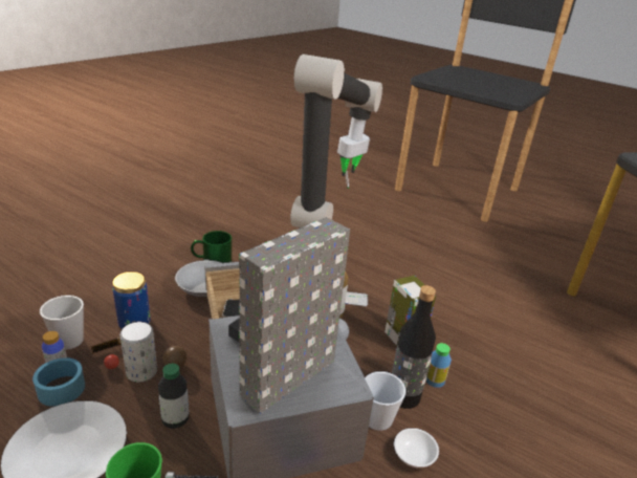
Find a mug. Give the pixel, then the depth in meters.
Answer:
[215, 250], 1.521 meters

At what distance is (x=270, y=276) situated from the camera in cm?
76.3

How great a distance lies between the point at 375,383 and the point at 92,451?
573 millimetres

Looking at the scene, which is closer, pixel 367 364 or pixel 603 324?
pixel 367 364

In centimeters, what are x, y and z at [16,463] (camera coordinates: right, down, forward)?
(-54.9, 40.9, 97.0)

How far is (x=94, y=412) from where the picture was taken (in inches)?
42.37

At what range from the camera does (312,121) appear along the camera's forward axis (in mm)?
1296

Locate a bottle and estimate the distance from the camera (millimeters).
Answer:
(415,349), 1064 millimeters

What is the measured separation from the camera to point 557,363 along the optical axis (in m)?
1.313

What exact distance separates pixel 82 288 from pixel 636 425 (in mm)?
1427

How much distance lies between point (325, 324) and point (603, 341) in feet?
3.003

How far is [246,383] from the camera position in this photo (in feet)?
2.934

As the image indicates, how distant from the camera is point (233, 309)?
1.246 m

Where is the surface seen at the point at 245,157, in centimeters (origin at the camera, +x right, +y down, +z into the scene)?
(-32.3, -36.2, 232.2)

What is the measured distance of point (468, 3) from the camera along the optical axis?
205.9 cm

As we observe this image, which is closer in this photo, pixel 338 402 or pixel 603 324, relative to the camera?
pixel 338 402

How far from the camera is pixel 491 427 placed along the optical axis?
1.123 m

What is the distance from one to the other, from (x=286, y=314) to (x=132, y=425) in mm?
479

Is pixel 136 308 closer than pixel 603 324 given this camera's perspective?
Yes

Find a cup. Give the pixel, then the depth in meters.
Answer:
(65, 326), 1.198 meters
